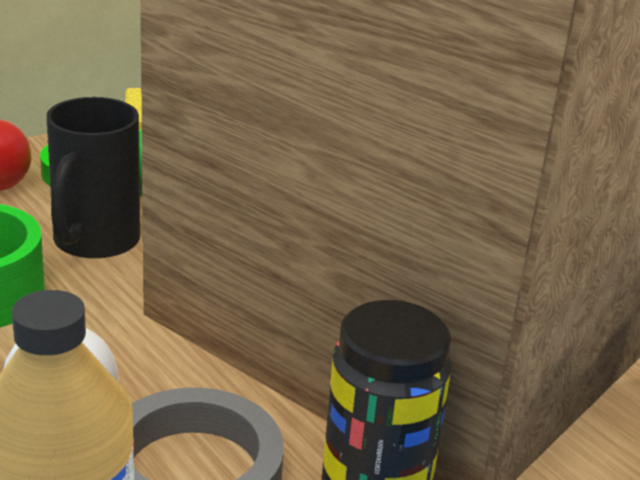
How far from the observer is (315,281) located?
0.674 meters

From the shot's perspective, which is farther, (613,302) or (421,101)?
(613,302)

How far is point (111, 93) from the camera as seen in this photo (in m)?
1.212

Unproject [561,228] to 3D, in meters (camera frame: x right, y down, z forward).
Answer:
(0.124, -0.006, 0.583)

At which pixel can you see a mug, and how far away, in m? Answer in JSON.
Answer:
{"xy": [94, 176], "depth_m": 0.823}

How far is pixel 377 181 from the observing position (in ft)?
2.015

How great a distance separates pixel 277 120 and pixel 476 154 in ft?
0.435

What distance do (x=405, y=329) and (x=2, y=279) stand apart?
307 mm

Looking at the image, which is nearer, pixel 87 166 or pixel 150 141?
pixel 150 141

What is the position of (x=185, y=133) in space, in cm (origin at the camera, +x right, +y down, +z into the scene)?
(-8.3, -6.6, 70.1)

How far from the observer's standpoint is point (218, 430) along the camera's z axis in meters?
0.693

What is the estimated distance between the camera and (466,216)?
58.4 centimetres

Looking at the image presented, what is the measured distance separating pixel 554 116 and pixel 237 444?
0.289m

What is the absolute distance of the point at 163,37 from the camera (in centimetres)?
68.2

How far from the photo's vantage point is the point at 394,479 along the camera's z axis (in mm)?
603

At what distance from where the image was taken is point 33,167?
97.7cm

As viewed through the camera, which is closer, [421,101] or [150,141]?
[421,101]

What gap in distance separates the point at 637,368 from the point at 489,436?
7.98 inches
